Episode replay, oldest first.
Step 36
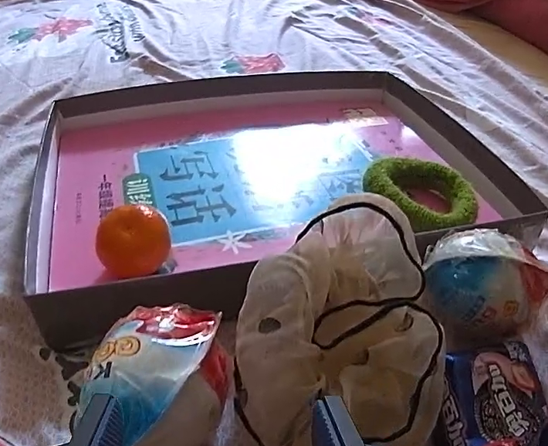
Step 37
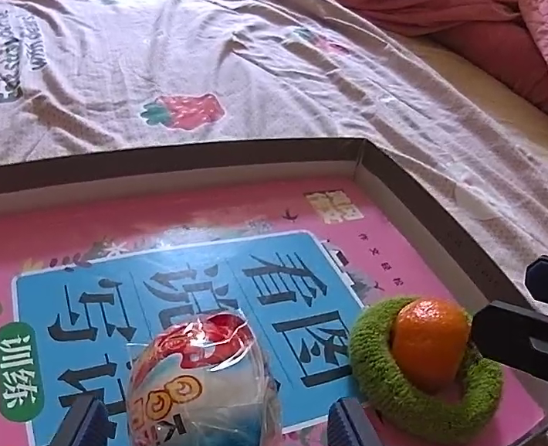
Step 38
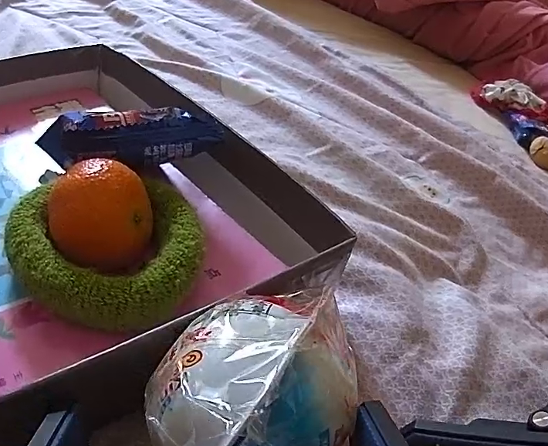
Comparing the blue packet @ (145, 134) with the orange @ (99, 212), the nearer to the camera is the orange.
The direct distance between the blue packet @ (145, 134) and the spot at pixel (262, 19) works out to 337 mm.
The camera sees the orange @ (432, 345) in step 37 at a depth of 190 mm.
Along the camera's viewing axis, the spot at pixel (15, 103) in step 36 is 387 mm out.
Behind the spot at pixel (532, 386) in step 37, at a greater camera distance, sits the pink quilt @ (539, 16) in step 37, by 467 mm.
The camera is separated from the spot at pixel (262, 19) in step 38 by 469 mm.
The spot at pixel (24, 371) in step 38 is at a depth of 131 mm.
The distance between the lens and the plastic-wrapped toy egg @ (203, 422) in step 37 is 122 mm.
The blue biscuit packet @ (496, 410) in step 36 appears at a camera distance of 173 mm.
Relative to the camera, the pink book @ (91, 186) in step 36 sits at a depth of 309 mm.
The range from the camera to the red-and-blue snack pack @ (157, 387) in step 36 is 139 mm.
